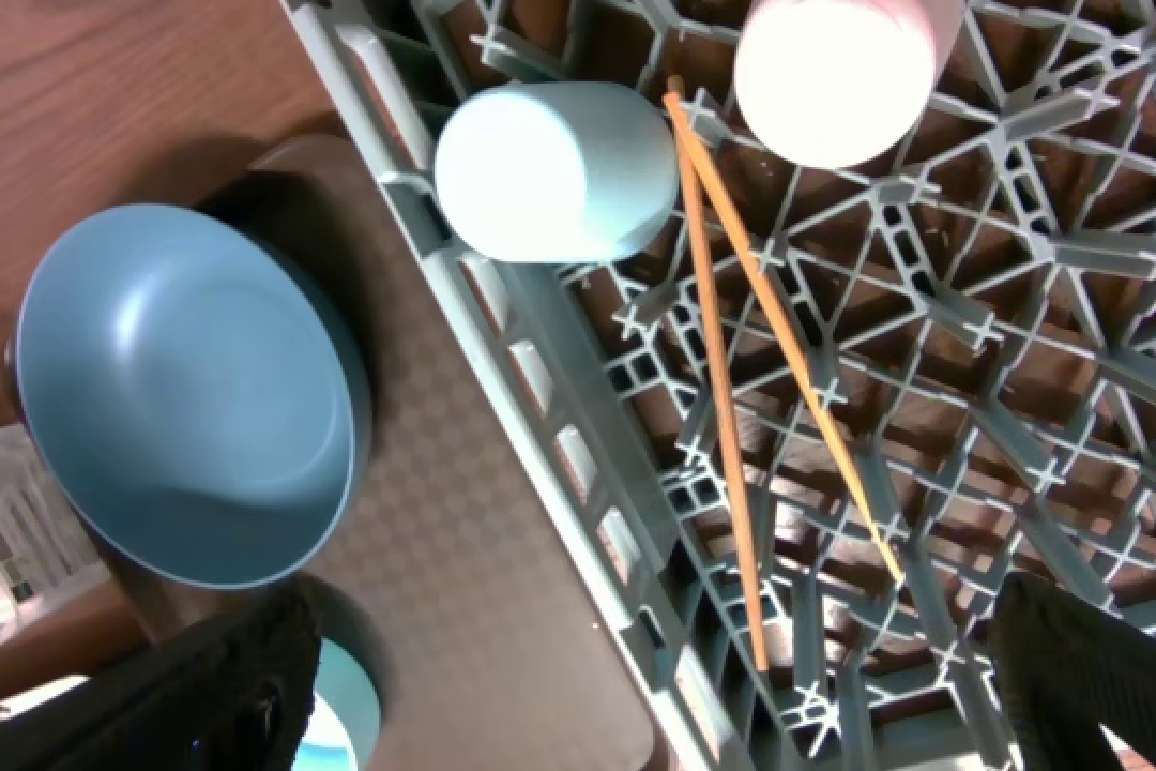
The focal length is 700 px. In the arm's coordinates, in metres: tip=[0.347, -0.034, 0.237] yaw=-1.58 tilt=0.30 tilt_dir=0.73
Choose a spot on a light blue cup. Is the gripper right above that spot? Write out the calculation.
Light blue cup: at (195, 384)
Where the gripper would land: (734, 380)
Offset right in the image ≈ -0.315 m
Offset up in the image ≈ -0.033 m
Image right, in the arm's axes = (cos(yaw), sin(yaw)) = (cos(-1.58), sin(-1.58)) = (-0.009, -1.000)
Image up, in the arm's axes = (-sin(yaw), cos(yaw)) = (1.000, -0.009)
Move = offset right × image right + offset up × image up = -0.315 × (-0.009, -1.000) + (-0.033) × (1.000, -0.009) = (-0.030, 0.315) m
Goal = tip + move = (0.347, -0.034) + (-0.030, 0.315) = (0.317, 0.281) m
Length of the move = √((-0.030)² + 0.315²) = 0.316 m
Lined up (within 0.02 m)? 0.316 ≥ 0.02, so no
